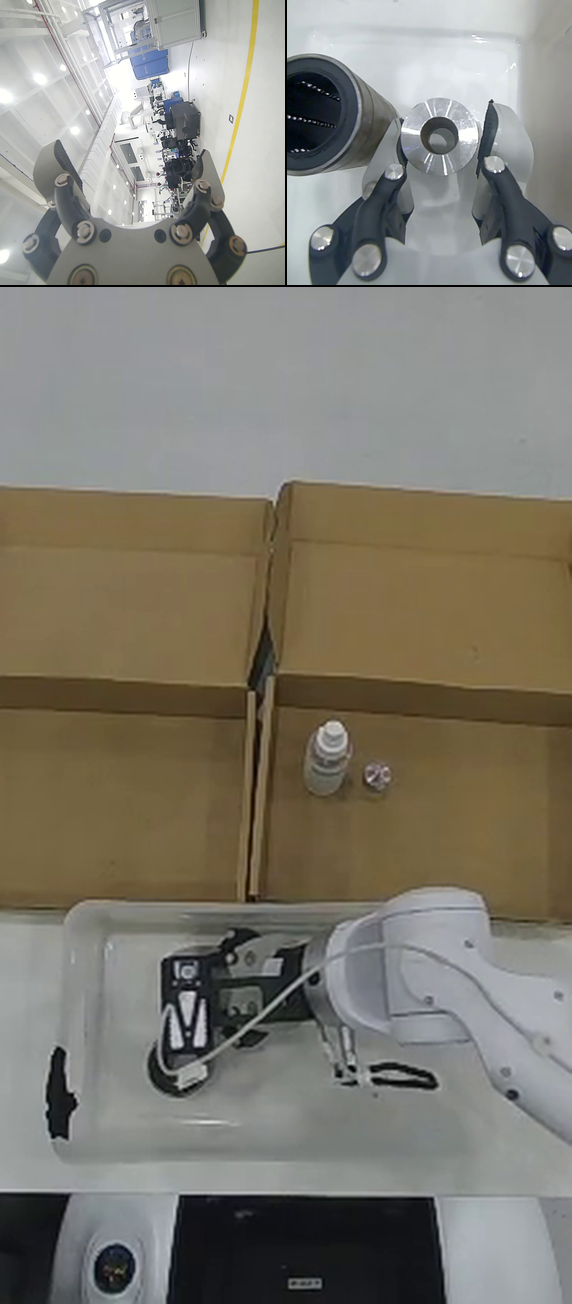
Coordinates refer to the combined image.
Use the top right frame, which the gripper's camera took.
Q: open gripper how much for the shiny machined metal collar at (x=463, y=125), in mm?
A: Probably around 39mm.
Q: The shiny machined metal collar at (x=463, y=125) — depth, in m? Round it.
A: About 0.10m from the camera.
